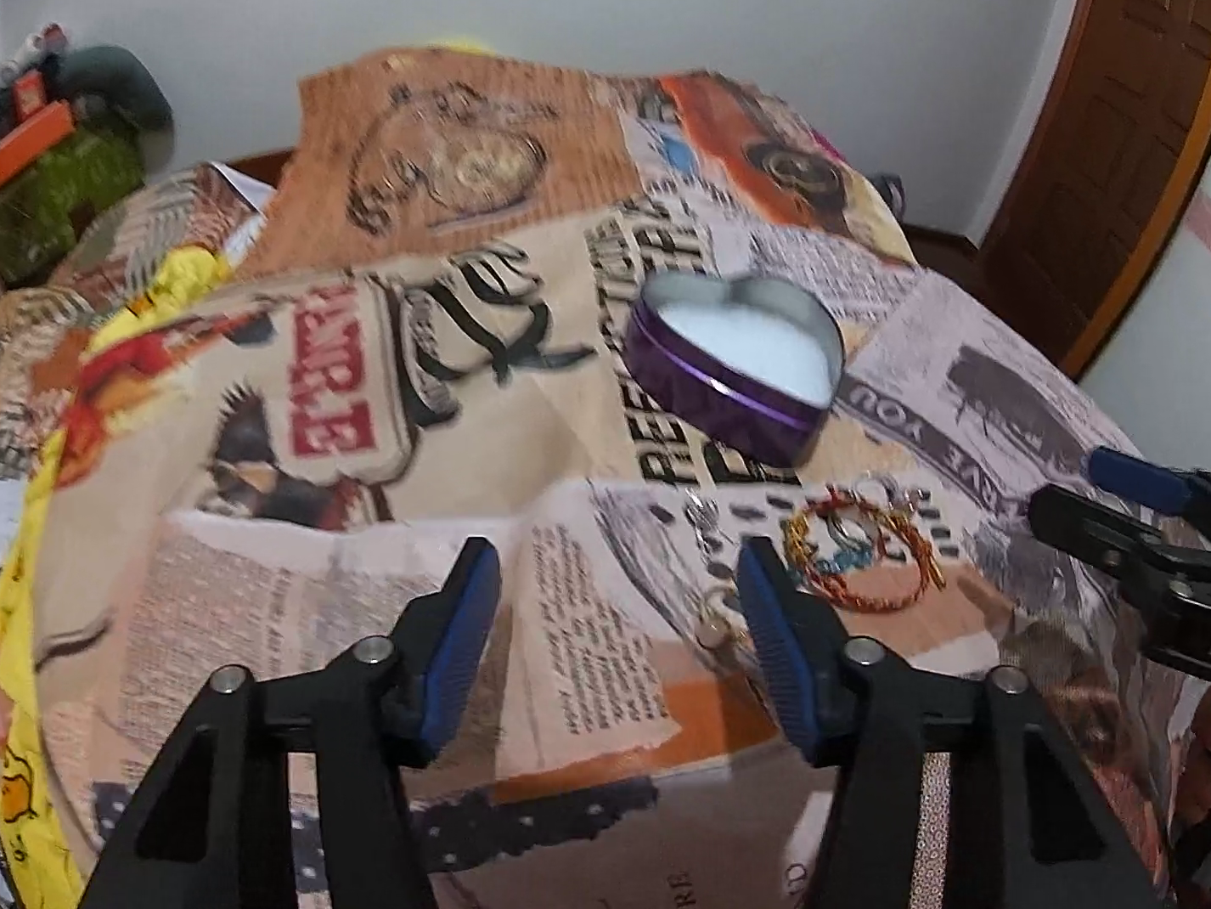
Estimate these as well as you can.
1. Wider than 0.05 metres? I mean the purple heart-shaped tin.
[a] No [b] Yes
b
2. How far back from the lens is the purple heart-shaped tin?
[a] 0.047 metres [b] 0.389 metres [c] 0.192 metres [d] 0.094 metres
c
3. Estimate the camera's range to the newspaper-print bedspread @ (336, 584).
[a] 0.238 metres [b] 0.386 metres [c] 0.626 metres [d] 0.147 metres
d
